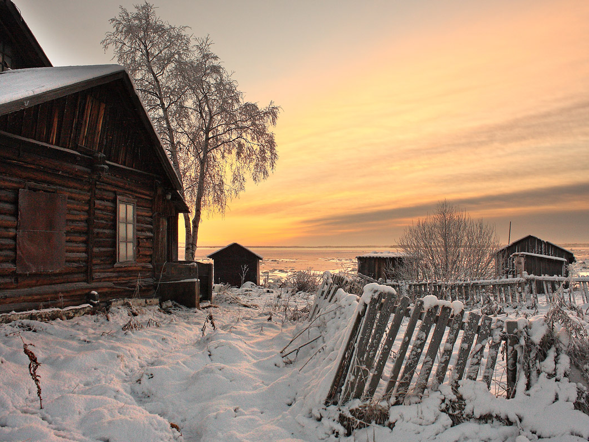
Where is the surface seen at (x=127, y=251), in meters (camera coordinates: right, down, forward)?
(-4.38, 0.81, 9.39)

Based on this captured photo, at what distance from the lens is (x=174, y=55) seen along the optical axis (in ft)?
56.1

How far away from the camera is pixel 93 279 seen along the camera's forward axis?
8.25 metres

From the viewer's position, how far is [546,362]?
296cm

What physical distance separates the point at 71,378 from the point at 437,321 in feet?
14.3

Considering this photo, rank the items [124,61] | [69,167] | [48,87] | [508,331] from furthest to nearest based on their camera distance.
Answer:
[124,61] > [69,167] > [48,87] > [508,331]

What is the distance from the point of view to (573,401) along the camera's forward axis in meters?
2.78

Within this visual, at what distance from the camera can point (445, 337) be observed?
772 centimetres

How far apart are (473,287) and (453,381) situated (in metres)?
11.7

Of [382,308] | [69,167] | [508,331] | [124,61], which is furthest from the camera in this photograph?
[124,61]

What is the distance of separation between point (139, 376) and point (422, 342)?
12.1 ft

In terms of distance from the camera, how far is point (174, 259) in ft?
38.3

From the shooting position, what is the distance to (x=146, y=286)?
981cm

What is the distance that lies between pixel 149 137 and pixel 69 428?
7863mm

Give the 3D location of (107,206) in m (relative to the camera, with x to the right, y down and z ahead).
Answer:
(-4.60, -0.36, 8.80)

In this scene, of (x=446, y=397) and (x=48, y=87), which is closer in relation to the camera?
(x=446, y=397)

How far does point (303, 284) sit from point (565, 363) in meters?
14.8

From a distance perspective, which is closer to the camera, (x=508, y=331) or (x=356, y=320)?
(x=508, y=331)

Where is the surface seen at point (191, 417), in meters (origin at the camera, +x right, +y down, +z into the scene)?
(-1.10, 2.10, 3.81)

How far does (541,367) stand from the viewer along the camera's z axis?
297 centimetres

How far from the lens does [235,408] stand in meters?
3.92

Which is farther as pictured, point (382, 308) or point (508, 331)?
point (382, 308)

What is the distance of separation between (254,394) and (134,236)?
6.79 metres
